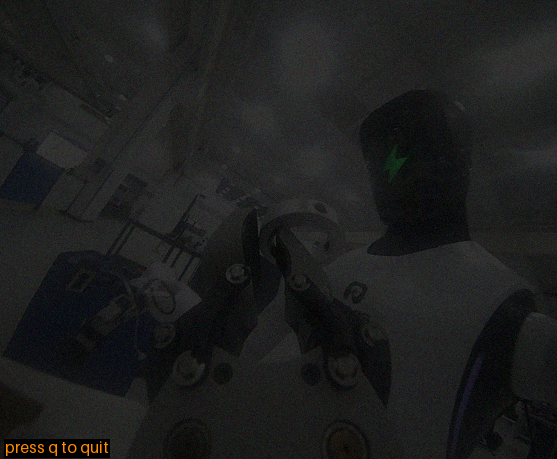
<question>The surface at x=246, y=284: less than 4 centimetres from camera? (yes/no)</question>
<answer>No.</answer>
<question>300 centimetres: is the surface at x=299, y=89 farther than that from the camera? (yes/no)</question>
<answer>Yes.</answer>
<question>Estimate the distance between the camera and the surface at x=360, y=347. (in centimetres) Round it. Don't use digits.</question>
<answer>Seven centimetres.</answer>
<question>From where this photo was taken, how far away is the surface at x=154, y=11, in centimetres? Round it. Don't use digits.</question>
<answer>Three hundred forty-two centimetres.</answer>
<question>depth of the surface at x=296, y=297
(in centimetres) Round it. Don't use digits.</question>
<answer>Nine centimetres.</answer>
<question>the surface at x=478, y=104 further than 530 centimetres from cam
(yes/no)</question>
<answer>No.</answer>
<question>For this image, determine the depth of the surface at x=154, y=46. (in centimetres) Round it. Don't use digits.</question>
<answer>Four hundred fourteen centimetres.</answer>
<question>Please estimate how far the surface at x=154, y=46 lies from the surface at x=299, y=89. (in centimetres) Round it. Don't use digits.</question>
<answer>Three hundred thirty centimetres.</answer>
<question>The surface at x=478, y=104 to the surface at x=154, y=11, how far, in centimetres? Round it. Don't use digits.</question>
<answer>Five hundred fifty-three centimetres.</answer>
